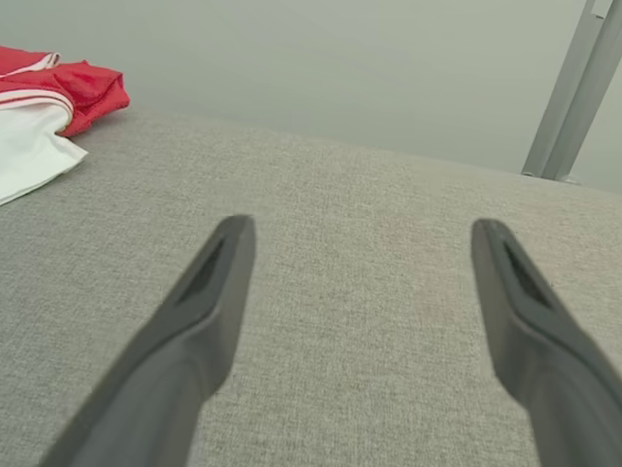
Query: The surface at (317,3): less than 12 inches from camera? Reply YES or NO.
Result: NO
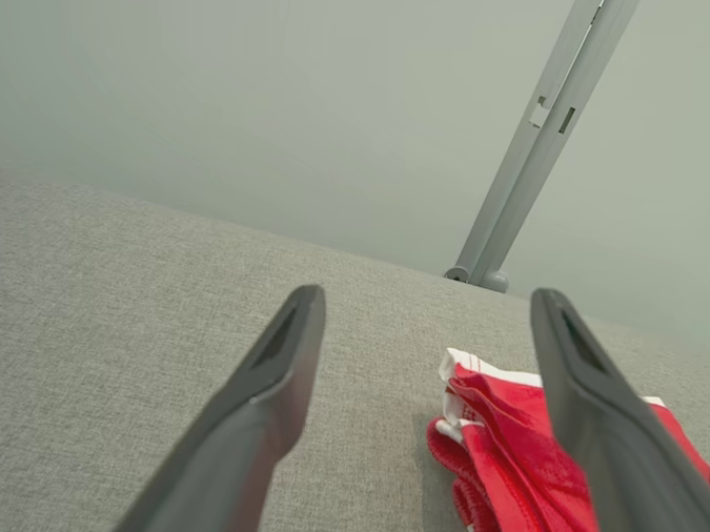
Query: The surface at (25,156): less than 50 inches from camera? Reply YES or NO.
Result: YES
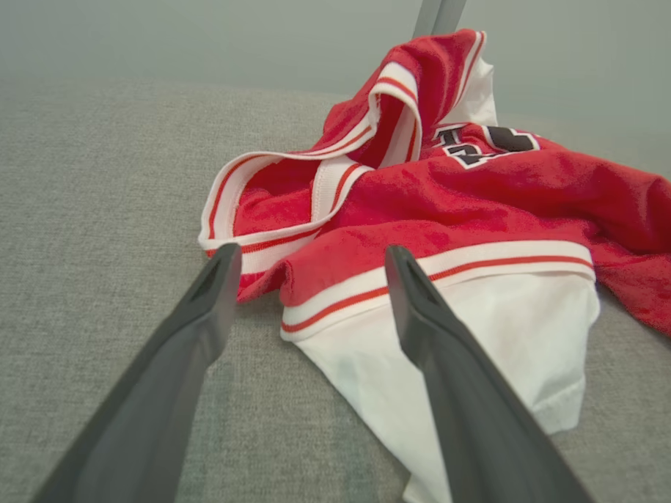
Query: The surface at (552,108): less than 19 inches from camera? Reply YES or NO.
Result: NO
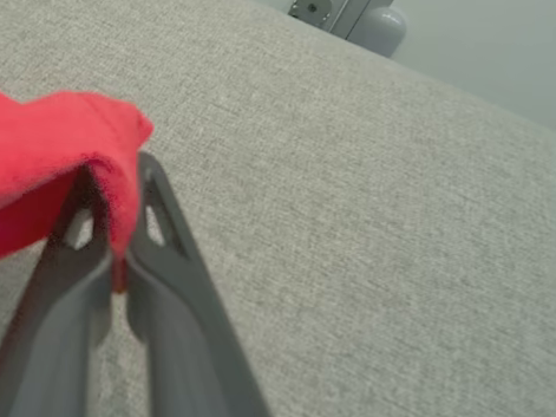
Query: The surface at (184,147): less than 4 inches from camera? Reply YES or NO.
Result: NO
